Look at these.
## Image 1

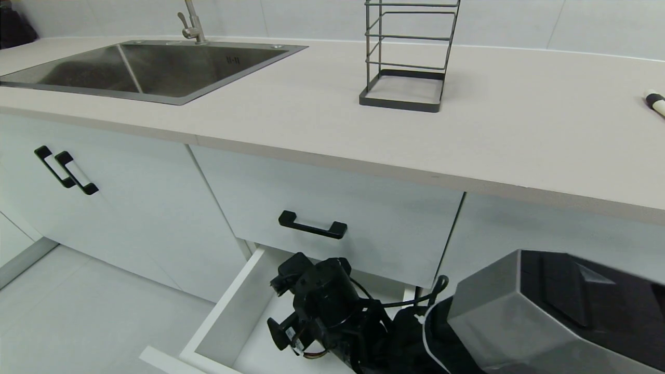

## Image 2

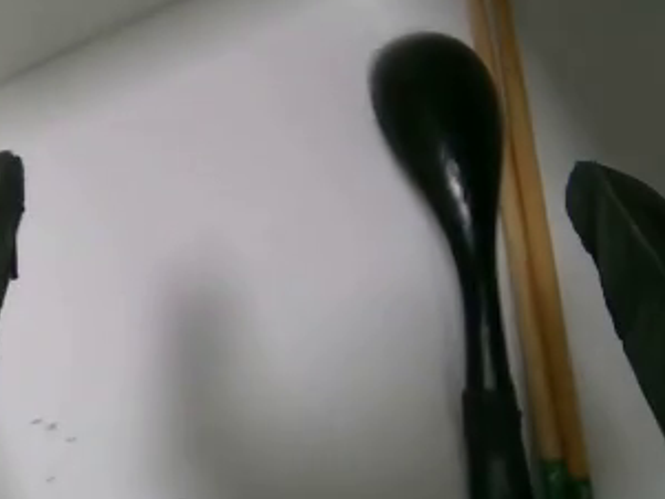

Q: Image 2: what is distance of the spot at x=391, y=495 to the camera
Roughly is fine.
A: 227 millimetres from the camera.
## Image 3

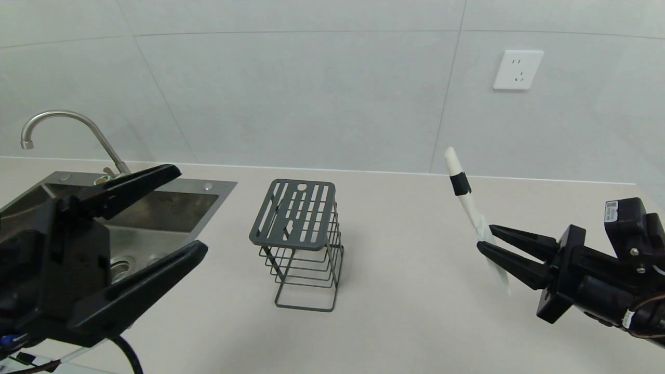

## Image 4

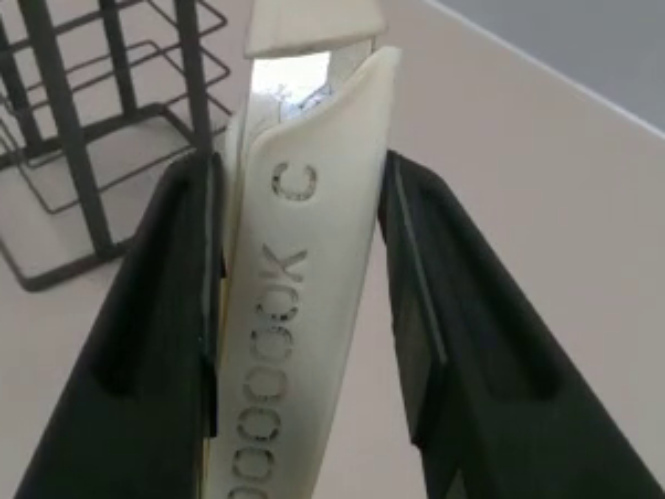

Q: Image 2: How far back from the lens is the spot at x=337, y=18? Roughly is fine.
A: Roughly 244 millimetres.
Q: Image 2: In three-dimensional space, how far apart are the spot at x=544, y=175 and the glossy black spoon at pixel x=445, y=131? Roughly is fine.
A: ~50 millimetres
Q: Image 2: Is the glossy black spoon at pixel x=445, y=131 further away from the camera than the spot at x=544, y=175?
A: No.
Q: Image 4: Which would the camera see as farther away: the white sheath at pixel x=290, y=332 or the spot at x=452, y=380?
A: It's the white sheath at pixel x=290, y=332.
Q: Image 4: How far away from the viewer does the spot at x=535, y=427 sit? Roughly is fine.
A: I'd say 82 millimetres.
